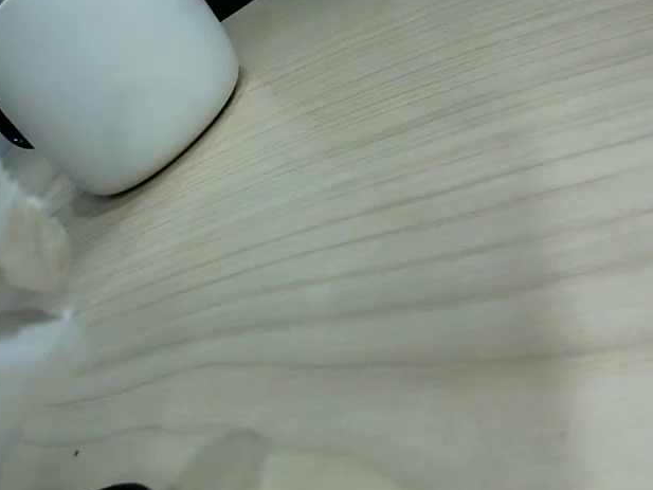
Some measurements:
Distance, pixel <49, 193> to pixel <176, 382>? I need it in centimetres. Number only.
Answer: 17.9
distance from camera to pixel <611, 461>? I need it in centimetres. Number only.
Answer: 6.0
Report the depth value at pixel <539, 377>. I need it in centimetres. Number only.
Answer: 7.3
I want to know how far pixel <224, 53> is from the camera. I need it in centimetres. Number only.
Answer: 18.4
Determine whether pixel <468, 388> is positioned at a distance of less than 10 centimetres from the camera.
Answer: Yes
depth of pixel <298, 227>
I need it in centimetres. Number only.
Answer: 12.3
